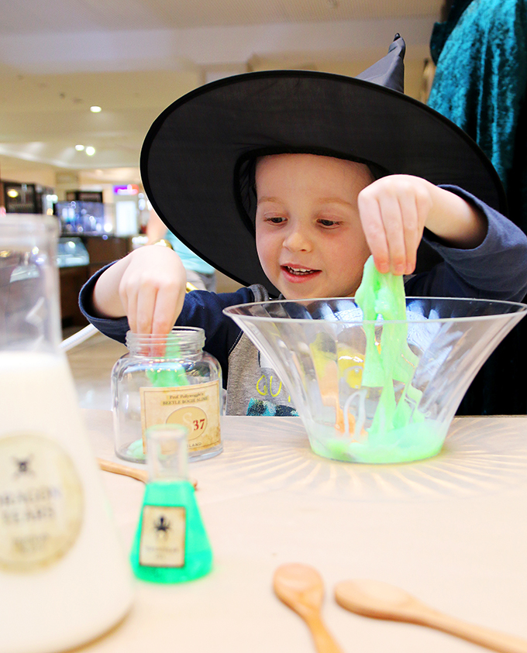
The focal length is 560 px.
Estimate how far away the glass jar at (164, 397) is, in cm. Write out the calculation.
Edge pixels: (191, 327), (192, 458)
Real size ≈ 13.2 cm
Size in the image = √((192 - 191)² + (458 - 327)²) = 131 px
Depth = focal length × real size / size in the image = 560 × 13.2 / 131 = 56.4 cm
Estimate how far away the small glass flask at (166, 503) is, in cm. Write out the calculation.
Edge pixels: (171, 424), (171, 583)
Real size ≈ 8.7 cm
Size in the image = 583 - 424 = 159 px
Depth = focal length × real size / size in the image = 560 × 8.7 / 159 = 30.6 cm
